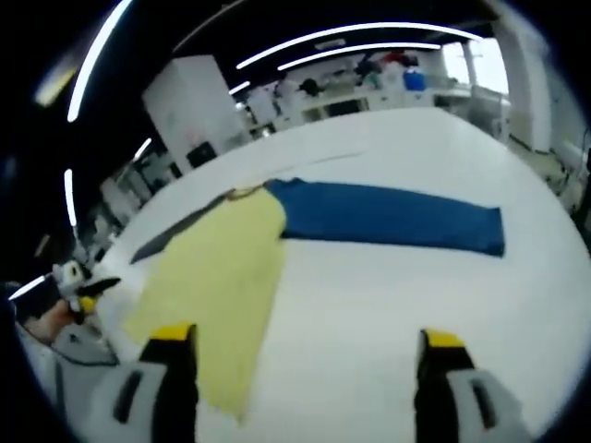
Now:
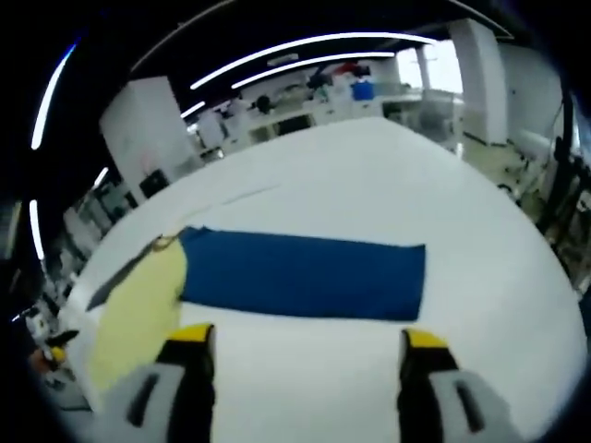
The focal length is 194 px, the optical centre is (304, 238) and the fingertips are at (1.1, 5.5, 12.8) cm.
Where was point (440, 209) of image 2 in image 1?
[504, 187]
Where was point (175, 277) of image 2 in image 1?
[276, 217]
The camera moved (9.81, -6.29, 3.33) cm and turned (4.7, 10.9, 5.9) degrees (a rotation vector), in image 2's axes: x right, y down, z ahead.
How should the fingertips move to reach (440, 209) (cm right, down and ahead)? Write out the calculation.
Match in image 1: (504, 187)
Lens distortion: too large to triangulate
Depth by eye ≈ 22.1 cm
Right of the camera ≈ 19.2 cm
Down from the camera ≈ -4.0 cm
From the fingertips = (right, down, depth) - fingertips = (19.2, -4.0, 22.1) - (1.1, 5.5, 12.8) = (18.1, -9.5, 9.3) cm
Between the fingers? no
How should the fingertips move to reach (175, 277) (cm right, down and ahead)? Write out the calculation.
Match in image 1: (276, 217)
Lens distortion: too large to triangulate
Depth by eye ≈ 26.7 cm
Right of the camera ≈ -21.4 cm
Down from the camera ≈ 6.5 cm
From the fingertips = (right, down, depth) - fingertips = (-21.4, 6.5, 26.7) - (1.1, 5.5, 12.8) = (-22.5, 1.0, 13.9) cm
Between the fingers? no
